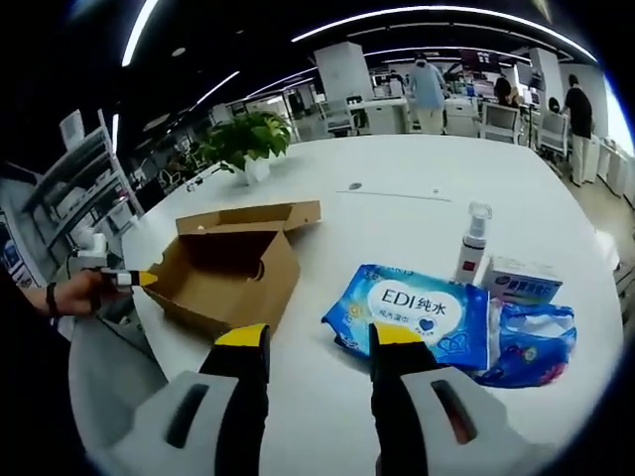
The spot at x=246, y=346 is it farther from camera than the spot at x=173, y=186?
No.
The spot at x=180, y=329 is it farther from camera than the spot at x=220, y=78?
No.
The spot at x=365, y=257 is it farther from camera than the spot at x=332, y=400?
Yes.
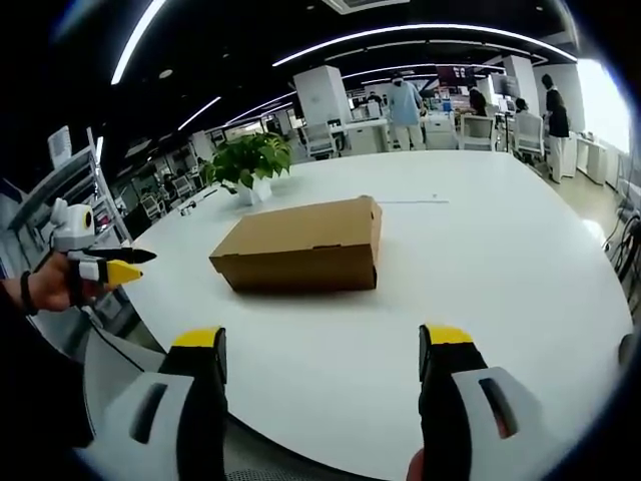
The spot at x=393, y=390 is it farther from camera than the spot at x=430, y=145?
No.
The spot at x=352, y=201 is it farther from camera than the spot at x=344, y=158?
No.
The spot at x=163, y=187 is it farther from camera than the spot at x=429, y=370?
Yes.
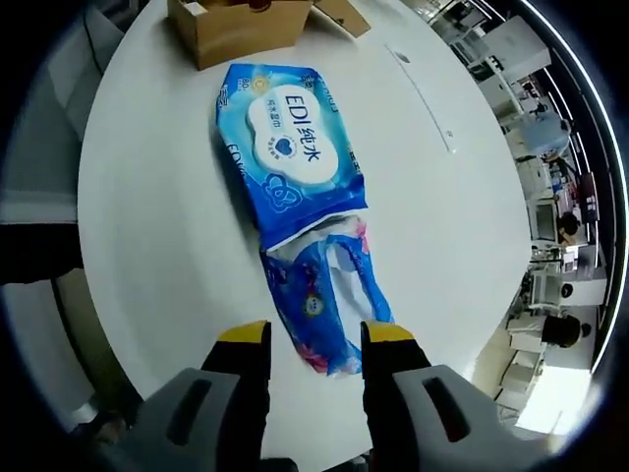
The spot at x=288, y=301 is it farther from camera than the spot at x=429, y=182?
No.
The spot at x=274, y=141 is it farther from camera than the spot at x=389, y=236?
No.
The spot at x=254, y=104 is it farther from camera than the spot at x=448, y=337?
No.
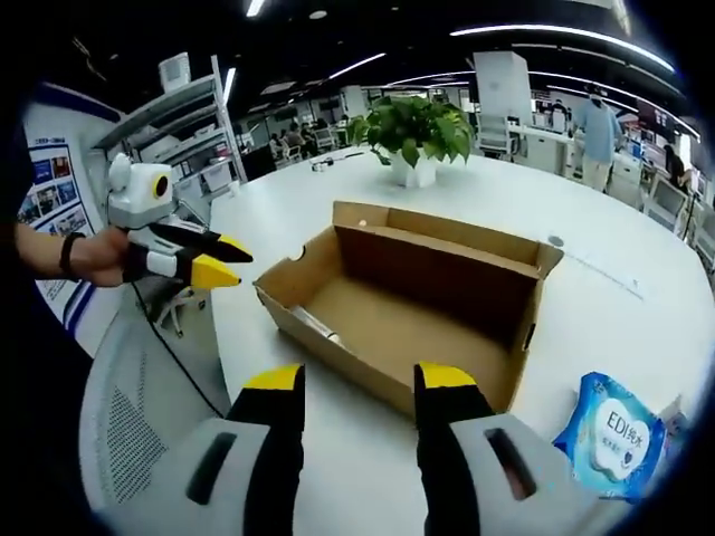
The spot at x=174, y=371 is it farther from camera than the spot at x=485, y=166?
No.
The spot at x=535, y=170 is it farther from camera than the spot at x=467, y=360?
Yes.
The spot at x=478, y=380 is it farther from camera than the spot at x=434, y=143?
No.
